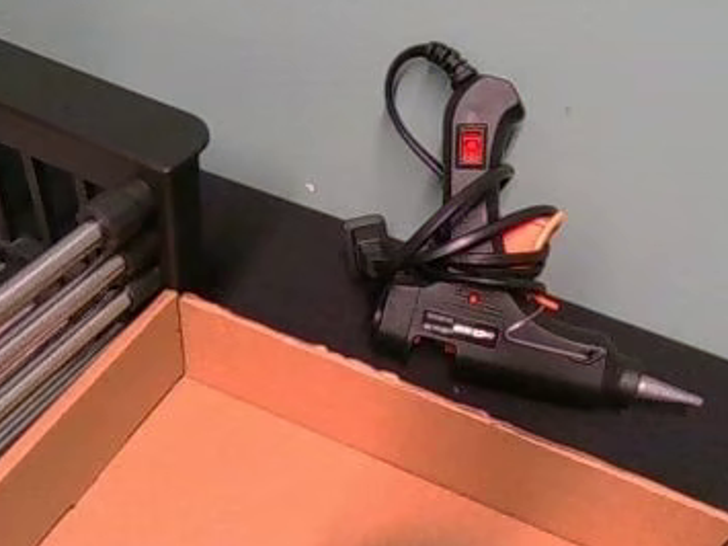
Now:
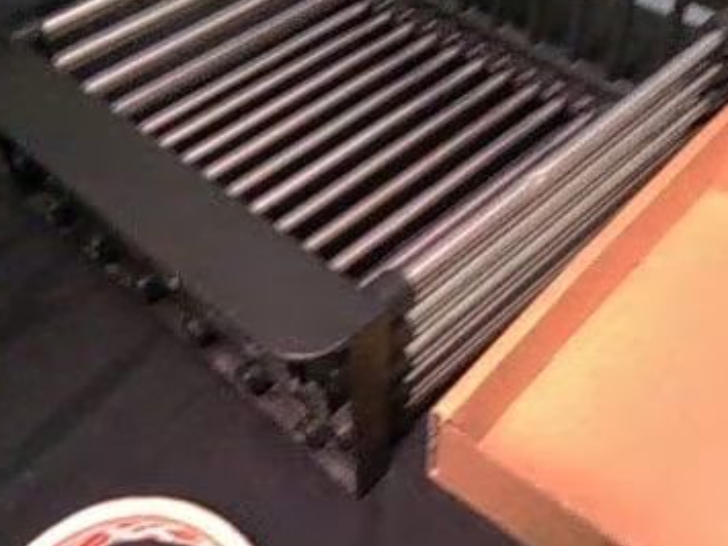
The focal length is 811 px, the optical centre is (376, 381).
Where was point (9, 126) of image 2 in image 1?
out of view
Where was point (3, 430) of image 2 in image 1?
out of view
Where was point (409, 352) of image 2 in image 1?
out of view
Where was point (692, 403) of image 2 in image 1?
out of view
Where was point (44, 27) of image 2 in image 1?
out of view
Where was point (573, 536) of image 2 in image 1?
out of view
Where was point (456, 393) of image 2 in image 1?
out of view
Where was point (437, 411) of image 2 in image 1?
out of view
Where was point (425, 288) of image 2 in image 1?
out of view
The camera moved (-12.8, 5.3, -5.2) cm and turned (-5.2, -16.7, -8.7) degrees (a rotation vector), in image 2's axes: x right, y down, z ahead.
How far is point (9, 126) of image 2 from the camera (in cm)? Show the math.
In image 1: out of view, so can't triangulate
Estimated depth ~ 25.7 cm
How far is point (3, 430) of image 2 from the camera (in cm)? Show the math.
In image 1: out of view, so can't triangulate
Estimated depth ~ 29.1 cm
